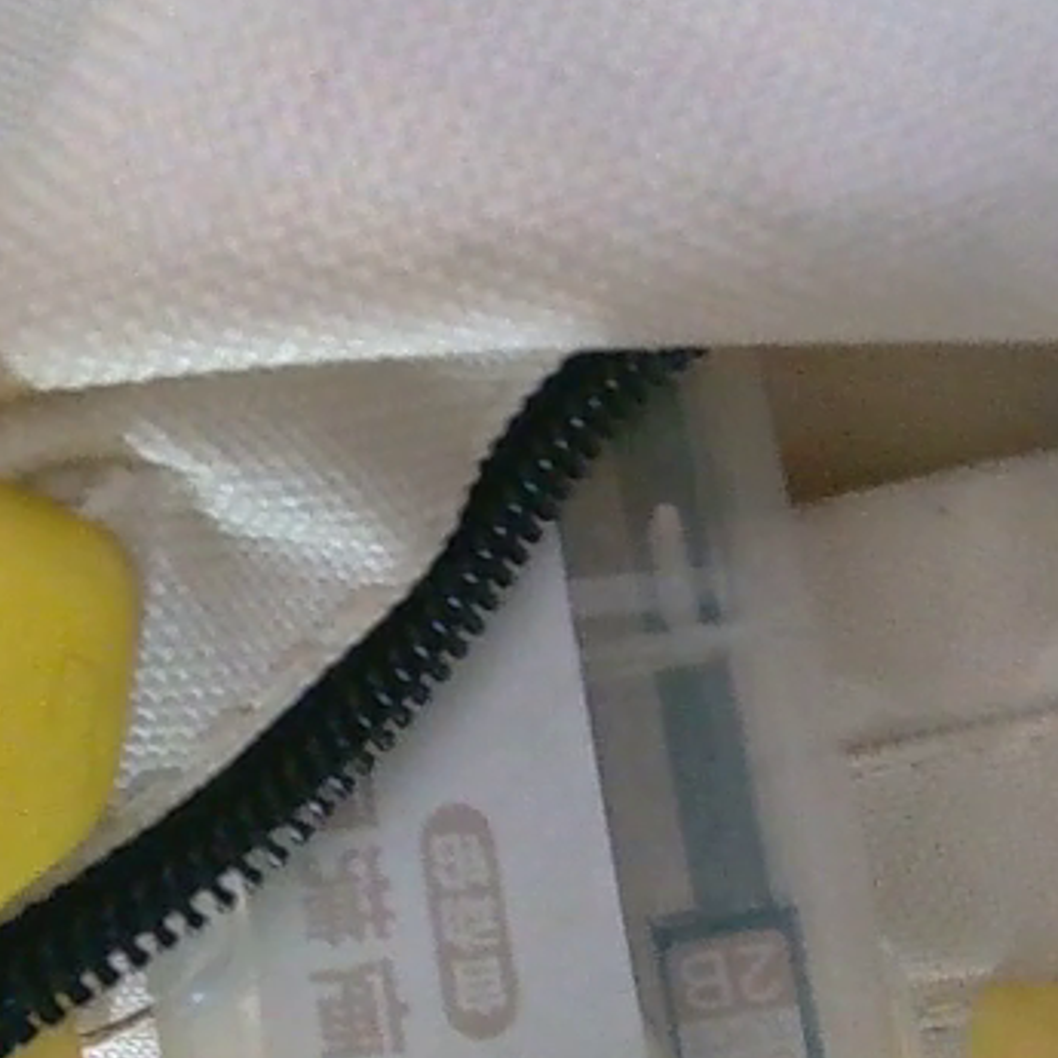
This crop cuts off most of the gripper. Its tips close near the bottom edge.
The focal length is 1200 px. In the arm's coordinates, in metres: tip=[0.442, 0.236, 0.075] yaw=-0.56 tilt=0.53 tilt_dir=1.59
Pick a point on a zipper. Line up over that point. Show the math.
Zipper: at (292, 780)
Spot straight below the gripper: (523, 1049)
Error right in the picture ≈ -0.008 m
Error up in the picture ≈ 0.024 m
Picture right, in the arm's axes = (cos(yaw), sin(yaw)) = (cos(-0.56), sin(-0.56)) = (0.847, -0.531)
Picture up, in the arm's axes = (-sin(yaw), cos(yaw)) = (0.531, 0.847)
Move = error right × picture right + error up × picture up = -0.008 × (0.847, -0.531) + 0.024 × (0.531, 0.847) = (0.006, 0.025) m
Target = tip + move = (0.442, 0.236) + (0.006, 0.025) = (0.448, 0.261) m
Distance to move = √(0.006² + 0.025²) = 0.026 m
Lined up before moving (within 0.02 m)? 0.026 ≥ 0.02, so no
